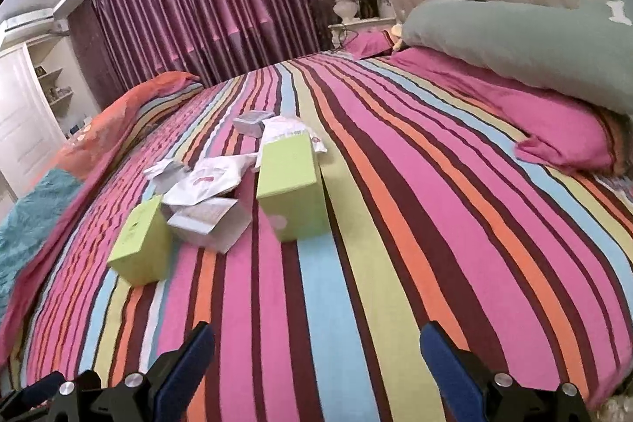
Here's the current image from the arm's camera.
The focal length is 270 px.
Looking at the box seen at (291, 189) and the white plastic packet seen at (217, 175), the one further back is the white plastic packet.
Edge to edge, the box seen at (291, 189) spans 5.0 centimetres.
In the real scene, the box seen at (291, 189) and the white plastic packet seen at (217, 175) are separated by 12.2 centimetres, point to point.
